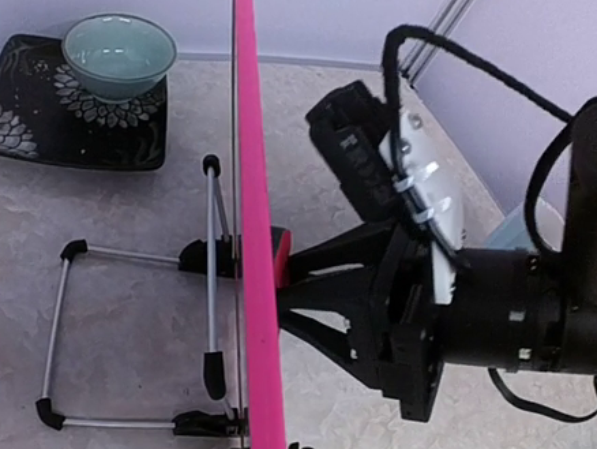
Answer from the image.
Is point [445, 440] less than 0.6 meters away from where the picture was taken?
yes
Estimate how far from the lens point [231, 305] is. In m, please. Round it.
about 0.41 meters
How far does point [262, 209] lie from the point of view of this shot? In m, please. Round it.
about 0.11 meters
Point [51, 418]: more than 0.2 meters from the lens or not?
yes
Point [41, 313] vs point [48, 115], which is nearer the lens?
point [41, 313]
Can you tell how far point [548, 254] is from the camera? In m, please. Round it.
about 0.20 meters
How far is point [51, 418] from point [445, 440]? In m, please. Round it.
about 0.35 meters
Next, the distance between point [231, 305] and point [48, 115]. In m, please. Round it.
about 0.27 meters
